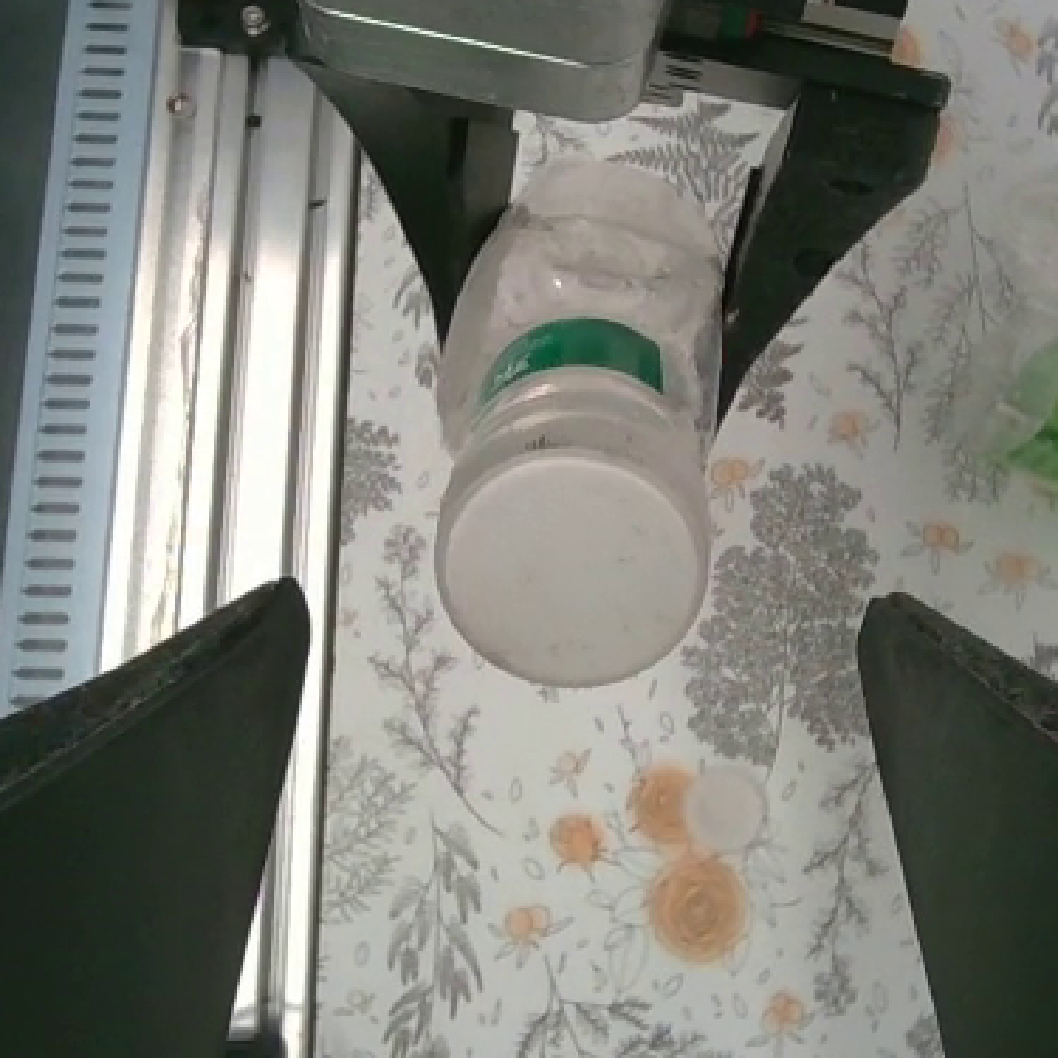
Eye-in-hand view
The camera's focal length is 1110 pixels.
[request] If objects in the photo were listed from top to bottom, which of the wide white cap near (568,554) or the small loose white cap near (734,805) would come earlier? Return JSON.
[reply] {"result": "the wide white cap"}
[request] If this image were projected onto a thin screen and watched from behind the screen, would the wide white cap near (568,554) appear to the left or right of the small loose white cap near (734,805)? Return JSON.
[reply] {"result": "right"}
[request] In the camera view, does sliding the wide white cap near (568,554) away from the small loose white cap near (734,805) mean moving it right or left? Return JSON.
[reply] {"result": "left"}
